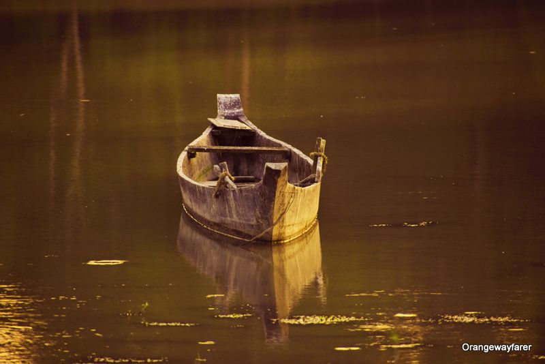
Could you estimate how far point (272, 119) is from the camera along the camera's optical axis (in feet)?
130

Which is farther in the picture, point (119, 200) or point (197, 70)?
point (197, 70)

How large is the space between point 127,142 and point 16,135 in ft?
6.59

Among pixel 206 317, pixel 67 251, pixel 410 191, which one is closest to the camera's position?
pixel 206 317

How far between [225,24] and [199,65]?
16.0 metres

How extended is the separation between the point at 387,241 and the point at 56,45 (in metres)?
37.7

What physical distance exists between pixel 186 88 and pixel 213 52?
11.4 meters

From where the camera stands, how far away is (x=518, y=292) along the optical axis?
21.3 meters

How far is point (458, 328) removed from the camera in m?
19.4

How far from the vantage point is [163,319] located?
19875 mm

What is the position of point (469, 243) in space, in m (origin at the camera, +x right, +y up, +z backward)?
(1.91, -0.59, -24.58)

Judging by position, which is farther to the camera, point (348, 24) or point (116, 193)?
point (348, 24)

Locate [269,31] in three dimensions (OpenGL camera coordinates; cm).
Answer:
(-8, 392, -6600)

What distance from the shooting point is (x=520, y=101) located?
140ft

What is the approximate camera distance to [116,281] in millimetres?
22187

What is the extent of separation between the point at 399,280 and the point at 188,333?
11.1 feet

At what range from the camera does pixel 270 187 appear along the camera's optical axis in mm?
22719

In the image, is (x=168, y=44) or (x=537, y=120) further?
(x=168, y=44)

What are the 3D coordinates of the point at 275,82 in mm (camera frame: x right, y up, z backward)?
(58, 1889, -48219)

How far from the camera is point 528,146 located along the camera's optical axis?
34.6 metres

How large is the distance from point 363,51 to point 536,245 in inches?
1303

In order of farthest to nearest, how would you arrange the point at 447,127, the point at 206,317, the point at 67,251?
the point at 447,127 > the point at 67,251 > the point at 206,317

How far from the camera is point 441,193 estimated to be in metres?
28.7
